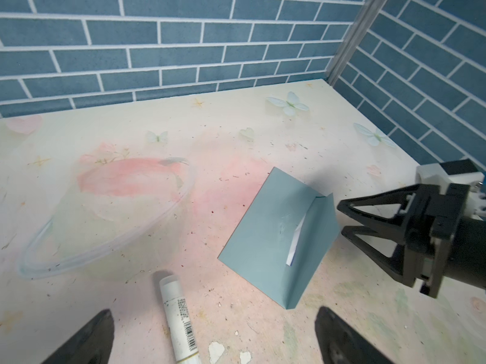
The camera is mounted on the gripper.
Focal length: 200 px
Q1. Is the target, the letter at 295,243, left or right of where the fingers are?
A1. Right

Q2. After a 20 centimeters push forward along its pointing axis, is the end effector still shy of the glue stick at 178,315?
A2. No

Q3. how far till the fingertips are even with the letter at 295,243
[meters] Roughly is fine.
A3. Around 0.20 meters

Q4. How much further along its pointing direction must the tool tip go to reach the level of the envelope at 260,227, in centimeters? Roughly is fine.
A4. Around 22 centimeters

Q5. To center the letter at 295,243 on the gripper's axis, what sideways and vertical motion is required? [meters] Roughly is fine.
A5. 0.14 meters to the right / 0.12 meters down

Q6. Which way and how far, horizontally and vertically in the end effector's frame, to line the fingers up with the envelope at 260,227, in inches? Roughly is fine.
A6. 3 inches to the right / 4 inches down

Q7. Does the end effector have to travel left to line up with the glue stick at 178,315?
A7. Yes

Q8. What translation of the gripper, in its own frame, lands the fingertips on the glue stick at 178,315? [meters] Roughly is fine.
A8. 0.04 meters to the left / 0.13 meters down / 0.09 meters forward

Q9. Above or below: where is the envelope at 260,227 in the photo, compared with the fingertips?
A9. Above

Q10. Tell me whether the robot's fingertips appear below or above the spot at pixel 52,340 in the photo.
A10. Above

